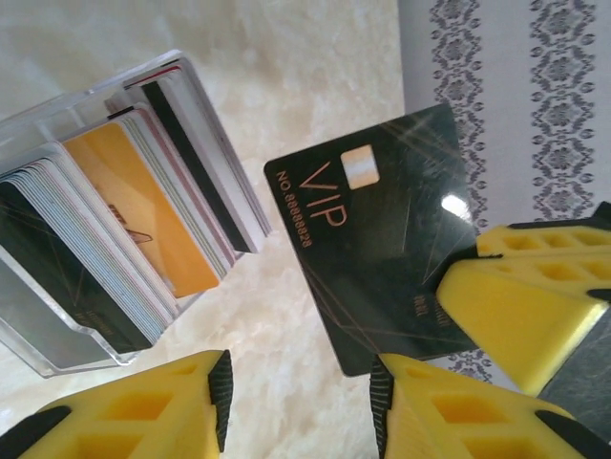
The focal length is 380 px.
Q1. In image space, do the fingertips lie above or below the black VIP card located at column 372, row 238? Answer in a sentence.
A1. In the photo, the fingertips are below the black VIP card located at column 372, row 238.

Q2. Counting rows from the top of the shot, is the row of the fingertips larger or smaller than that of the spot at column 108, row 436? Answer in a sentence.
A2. The row number is smaller for the fingertips.

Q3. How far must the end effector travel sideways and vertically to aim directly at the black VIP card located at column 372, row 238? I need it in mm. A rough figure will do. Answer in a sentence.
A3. Aligning the claw with the black VIP card located at column 372, row 238 in the end effector's frame takes 21 mm right and 20 mm up.

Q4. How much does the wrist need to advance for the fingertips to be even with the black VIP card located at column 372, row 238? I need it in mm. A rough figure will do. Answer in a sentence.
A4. The forward offset of the black VIP card located at column 372, row 238 from the gripper's fingertips along the gripper's pointing direction is 33 mm.

